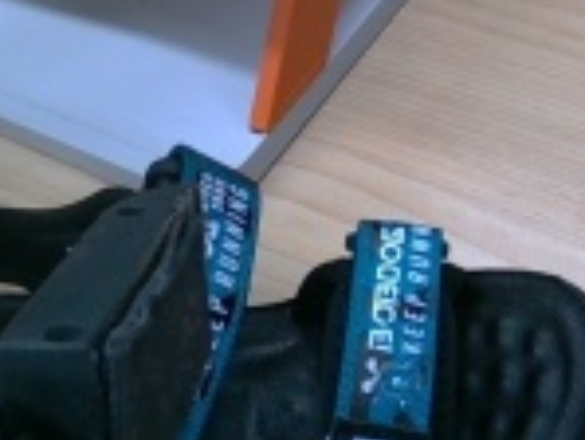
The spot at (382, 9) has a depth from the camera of 31.5 cm.
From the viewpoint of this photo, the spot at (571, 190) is 26.2 cm away.
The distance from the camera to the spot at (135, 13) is 33.2 cm.
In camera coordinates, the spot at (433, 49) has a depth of 30.9 cm.
